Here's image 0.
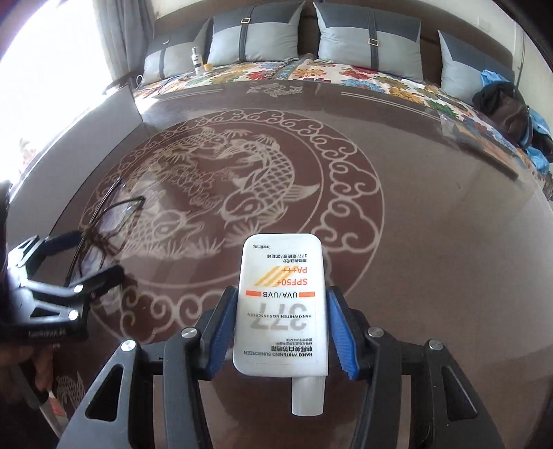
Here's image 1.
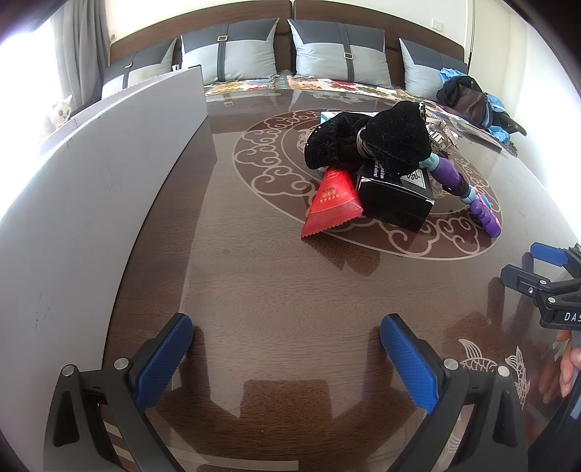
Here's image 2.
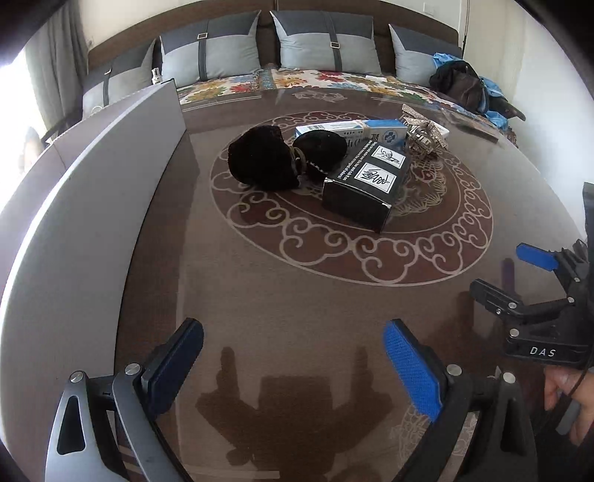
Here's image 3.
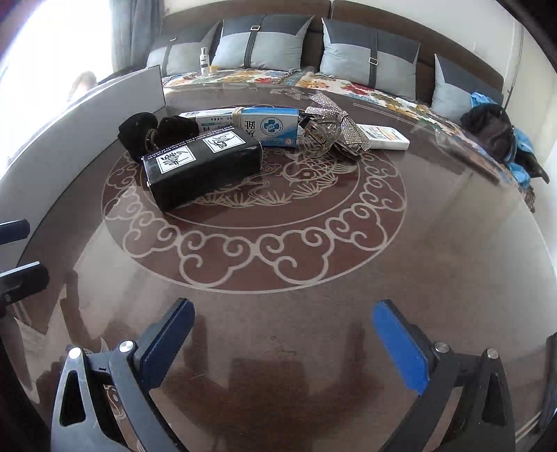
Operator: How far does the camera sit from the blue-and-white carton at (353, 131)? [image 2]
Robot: Depth: 211 millimeters.
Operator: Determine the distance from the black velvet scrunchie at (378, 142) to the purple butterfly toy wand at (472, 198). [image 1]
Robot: About 118 millimeters apart.
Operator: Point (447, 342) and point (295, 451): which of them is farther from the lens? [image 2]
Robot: The more distant is point (447, 342).
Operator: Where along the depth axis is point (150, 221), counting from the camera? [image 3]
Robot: 155 millimeters.
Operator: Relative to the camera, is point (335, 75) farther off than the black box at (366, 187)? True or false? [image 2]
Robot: True
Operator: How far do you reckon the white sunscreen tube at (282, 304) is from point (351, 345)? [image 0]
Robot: Straight line: 45 millimeters.
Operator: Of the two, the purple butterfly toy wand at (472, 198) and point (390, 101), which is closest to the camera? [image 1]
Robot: The purple butterfly toy wand at (472, 198), it seems.
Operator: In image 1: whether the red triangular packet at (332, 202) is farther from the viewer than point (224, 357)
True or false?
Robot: True
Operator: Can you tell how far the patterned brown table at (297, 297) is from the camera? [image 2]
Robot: Estimated at 152 millimeters.
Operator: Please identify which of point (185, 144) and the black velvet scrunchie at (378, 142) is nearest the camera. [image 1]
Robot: The closer one is the black velvet scrunchie at (378, 142).
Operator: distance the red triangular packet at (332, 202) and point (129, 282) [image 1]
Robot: Close to 150 millimeters.
